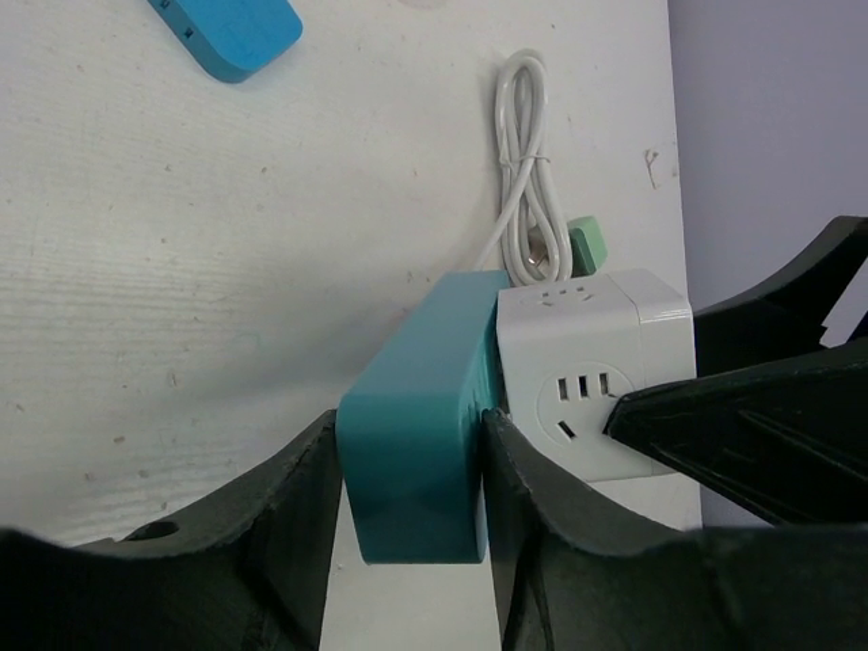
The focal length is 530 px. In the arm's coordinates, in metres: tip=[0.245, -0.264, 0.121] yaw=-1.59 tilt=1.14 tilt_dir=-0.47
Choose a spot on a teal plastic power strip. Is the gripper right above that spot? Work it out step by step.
Teal plastic power strip: at (408, 419)
Spot straight below the gripper: (238, 407)
Offset right in the image ≈ -0.017 m (measured in the arm's xy plane; from this camera angle, the point appears right of the landing spot)
Offset up in the image ≈ 0.001 m
Image right, in the arm's axes = (cos(yaw), sin(yaw)) = (cos(-1.59), sin(-1.59)) = (-0.019, -1.000)
Image up, in the arm's axes = (-sin(yaw), cos(yaw)) = (1.000, -0.019)
Move = offset right · image right + offset up · image up = -0.017 · (-0.019, -1.000) + 0.001 · (1.000, -0.019) = (0.001, 0.017) m
Goal = tip + move = (0.245, -0.264) + (0.001, 0.017) = (0.246, -0.247) m
Length of the move = √(0.001² + 0.017²) = 0.017 m
Lined up (within 0.02 m)? 0.017 < 0.02, so yes
